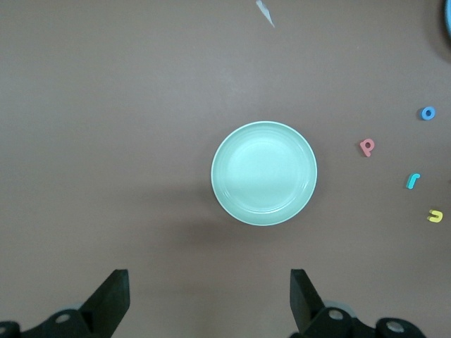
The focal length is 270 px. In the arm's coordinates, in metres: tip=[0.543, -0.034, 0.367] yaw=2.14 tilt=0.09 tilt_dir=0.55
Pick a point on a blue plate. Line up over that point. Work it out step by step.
Blue plate: pixel (263, 167)
Where the gripper would land: (222, 171)
Offset right in the picture ≈ 0.079 m
Offset up in the picture ≈ 0.005 m
Picture right, in the arm's axes = (cos(yaw), sin(yaw)) = (cos(2.14), sin(2.14)) = (-0.539, 0.842)
Picture up, in the arm's axes = (-sin(yaw), cos(yaw)) = (-0.842, -0.539)
Move = offset right × picture right + offset up × picture up = 0.079 × (-0.539, 0.842) + 0.005 × (-0.842, -0.539) = (-0.047, 0.064) m
Goal = tip + move = (0.543, -0.034) + (-0.047, 0.064) = (0.496, 0.030) m
Length of the move = √((-0.047)² + 0.064²) = 0.079 m
Lined up already (within 0.02 m)? 0.079 ≥ 0.02, so no
